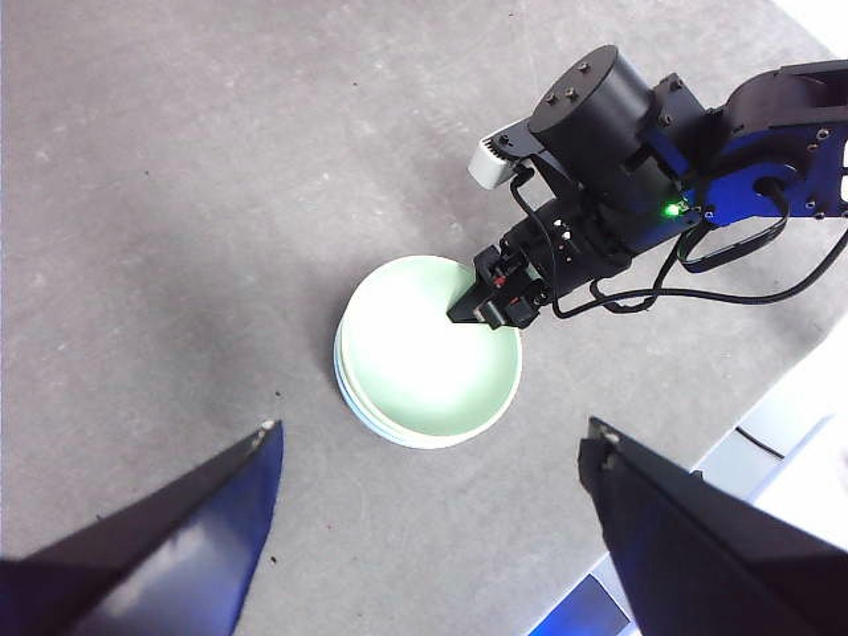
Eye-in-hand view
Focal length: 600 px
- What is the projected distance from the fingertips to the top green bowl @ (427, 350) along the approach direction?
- Looks like 327 millimeters.
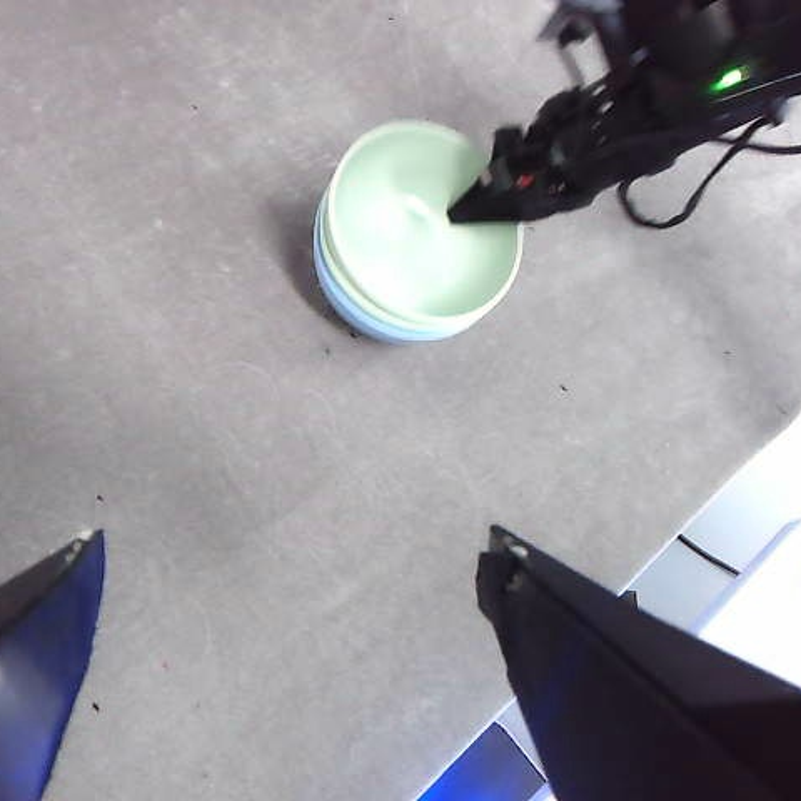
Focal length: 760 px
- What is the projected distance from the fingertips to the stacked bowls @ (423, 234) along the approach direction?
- Looks like 439 millimeters.
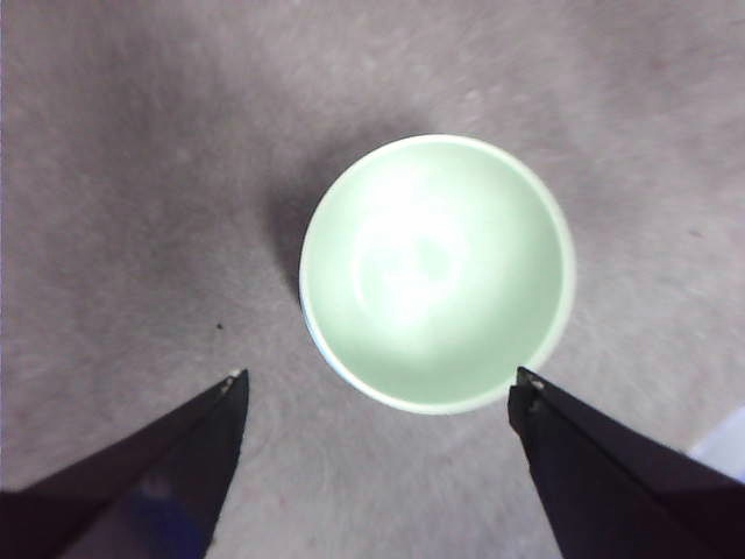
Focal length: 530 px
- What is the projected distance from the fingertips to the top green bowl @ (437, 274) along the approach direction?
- Looks like 211 millimeters.
